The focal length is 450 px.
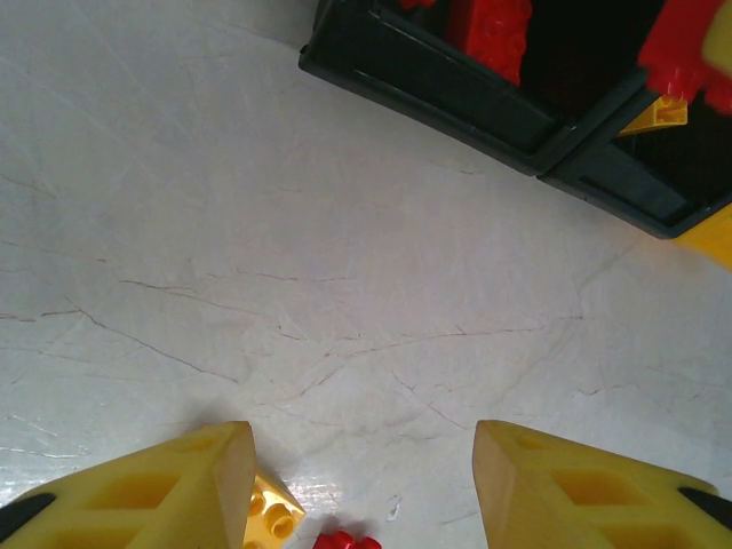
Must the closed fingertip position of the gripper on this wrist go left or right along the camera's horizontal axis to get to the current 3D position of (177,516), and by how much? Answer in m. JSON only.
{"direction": "left", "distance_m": 0.024}

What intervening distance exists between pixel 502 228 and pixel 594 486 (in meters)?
0.179

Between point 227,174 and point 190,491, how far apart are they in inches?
4.84

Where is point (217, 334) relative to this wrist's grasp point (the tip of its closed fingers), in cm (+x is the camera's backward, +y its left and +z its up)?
(-7.3, 5.3, 1.3)

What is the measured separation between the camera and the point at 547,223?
0.253 metres

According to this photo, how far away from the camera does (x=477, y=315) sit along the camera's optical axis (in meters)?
0.231

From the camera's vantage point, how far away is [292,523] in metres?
0.163

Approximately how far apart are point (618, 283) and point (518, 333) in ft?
0.321

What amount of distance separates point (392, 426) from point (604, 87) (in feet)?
0.551

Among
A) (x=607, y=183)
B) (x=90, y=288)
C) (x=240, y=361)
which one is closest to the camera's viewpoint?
(x=90, y=288)

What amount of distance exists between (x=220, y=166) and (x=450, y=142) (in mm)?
109

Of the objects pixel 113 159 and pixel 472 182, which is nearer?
pixel 113 159

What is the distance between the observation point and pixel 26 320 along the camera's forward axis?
13.6 cm

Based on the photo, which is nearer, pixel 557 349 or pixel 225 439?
pixel 225 439

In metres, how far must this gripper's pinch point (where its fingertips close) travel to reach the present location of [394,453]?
0.129

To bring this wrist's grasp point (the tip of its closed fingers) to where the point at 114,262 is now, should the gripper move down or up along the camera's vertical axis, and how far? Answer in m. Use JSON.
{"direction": "up", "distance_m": 0.040}

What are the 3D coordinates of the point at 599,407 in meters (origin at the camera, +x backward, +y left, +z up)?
(-0.293, -0.158, -0.087)

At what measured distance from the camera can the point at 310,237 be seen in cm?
18.1

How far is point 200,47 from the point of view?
0.155 meters

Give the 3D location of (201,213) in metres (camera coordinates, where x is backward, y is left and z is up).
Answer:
(-0.160, 0.056, 0.022)

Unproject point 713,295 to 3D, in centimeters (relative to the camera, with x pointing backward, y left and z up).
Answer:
(-36.3, -28.9, -1.6)

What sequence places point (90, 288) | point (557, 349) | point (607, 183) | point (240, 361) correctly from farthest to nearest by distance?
point (557, 349) > point (607, 183) > point (240, 361) > point (90, 288)

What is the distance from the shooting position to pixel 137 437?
15.5 centimetres

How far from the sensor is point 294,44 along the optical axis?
0.172 meters

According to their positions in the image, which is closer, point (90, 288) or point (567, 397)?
point (90, 288)

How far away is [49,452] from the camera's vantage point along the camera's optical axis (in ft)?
0.465

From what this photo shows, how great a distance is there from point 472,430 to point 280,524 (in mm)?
115
